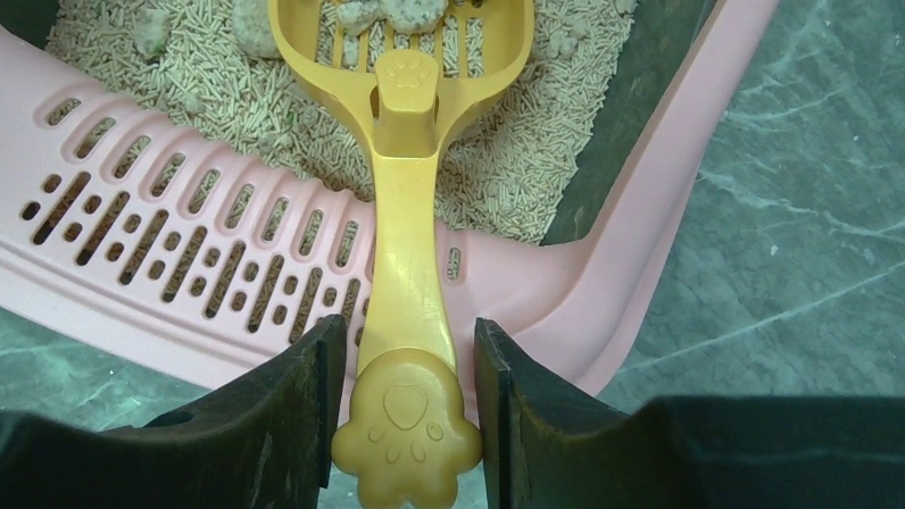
If the litter box at (66, 239) were picked up and set down at the yellow slotted plastic scoop at (407, 445), it would have traveled across the image to the right.
Sliding the yellow slotted plastic scoop at (407, 445) over to the litter box at (66, 239) would move it in the image in this vertical direction: up.
